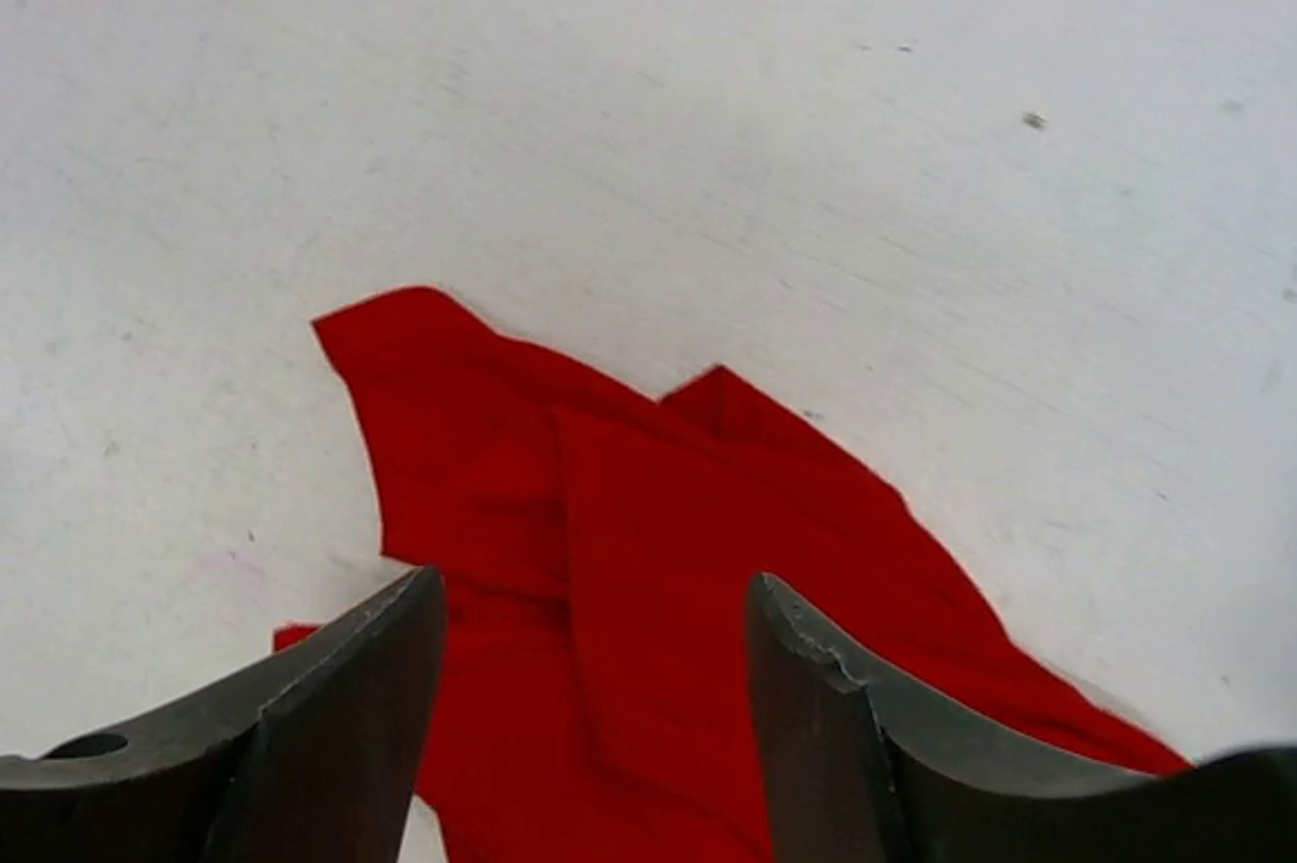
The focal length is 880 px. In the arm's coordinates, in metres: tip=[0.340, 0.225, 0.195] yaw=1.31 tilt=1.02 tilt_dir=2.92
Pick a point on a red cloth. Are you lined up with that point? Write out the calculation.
Red cloth: at (600, 522)
Going straight down, the gripper lands at: (636, 601)
Error right in the picture ≈ -0.012 m
Error up in the picture ≈ 0.026 m
Picture right, in the arm's axes = (cos(yaw), sin(yaw)) = (cos(1.31), sin(1.31)) = (0.258, 0.966)
Picture up, in the arm's axes = (-sin(yaw), cos(yaw)) = (-0.966, 0.258)
Move = error right * picture right + error up * picture up = -0.012 * (0.258, 0.966) + 0.026 * (-0.966, 0.258) = (-0.028, -0.005) m
Target = tip + move = (0.340, 0.225) + (-0.028, -0.005) = (0.312, 0.220) m
Distance to move = sqrt((-0.028)^2 + (-0.005)^2) = 0.028 m
Lined up (within 0.02 m)? 0.028 >= 0.02, so no
